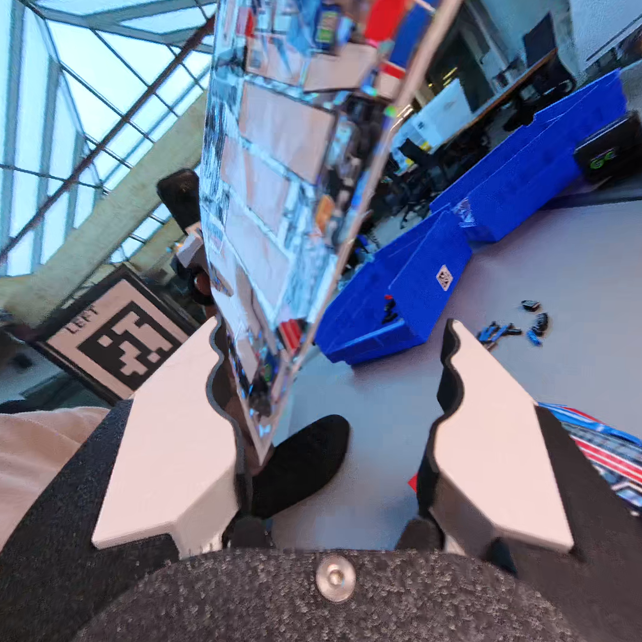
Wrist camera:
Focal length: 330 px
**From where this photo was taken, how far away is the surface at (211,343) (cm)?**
11.1 cm

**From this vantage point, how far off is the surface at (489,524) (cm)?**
5.6 cm

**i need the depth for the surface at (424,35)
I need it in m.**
0.069 m

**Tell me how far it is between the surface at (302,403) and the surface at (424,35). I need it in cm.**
61.8 cm

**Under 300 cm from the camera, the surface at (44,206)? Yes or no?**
No

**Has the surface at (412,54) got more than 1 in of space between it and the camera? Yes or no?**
Yes

